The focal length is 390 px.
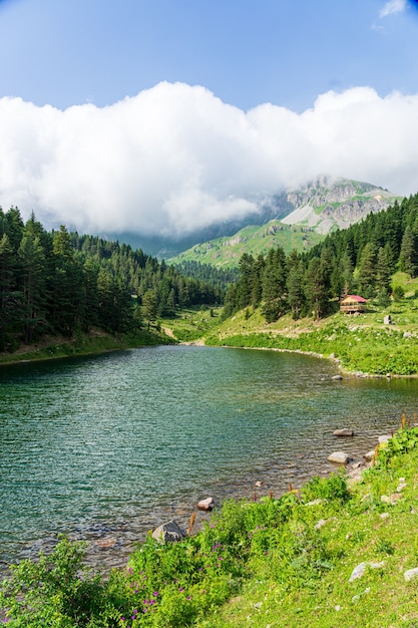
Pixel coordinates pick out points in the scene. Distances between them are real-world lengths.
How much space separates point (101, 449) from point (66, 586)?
17.4 m

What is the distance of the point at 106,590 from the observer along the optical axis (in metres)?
11.1

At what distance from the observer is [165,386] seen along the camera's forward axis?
52188 millimetres

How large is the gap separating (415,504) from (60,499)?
52.8 feet

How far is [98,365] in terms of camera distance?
7494 centimetres

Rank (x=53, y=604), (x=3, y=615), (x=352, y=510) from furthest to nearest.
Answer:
(x=352, y=510) > (x=3, y=615) > (x=53, y=604)

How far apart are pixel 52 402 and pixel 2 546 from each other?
2688 cm

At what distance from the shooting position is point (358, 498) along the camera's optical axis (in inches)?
639

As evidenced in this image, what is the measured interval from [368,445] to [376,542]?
55.0ft

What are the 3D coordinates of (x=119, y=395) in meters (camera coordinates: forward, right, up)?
(46.06, -10.51, -9.63)

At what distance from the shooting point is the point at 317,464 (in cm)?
2355

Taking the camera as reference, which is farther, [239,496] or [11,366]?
[11,366]

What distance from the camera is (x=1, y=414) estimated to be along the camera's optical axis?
3562 cm

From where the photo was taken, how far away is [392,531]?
39.4 feet

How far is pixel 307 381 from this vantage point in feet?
171

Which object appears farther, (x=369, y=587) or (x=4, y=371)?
(x=4, y=371)

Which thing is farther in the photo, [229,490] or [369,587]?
[229,490]

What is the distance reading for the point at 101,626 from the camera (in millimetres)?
9984

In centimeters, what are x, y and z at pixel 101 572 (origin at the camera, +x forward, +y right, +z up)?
(1360, -373, -898)

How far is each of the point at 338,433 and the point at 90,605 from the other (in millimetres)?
22955

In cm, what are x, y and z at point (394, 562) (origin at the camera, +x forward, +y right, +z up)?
(1013, 481, -643)

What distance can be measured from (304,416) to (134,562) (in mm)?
24372

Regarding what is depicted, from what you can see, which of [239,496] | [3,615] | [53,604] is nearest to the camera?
[53,604]
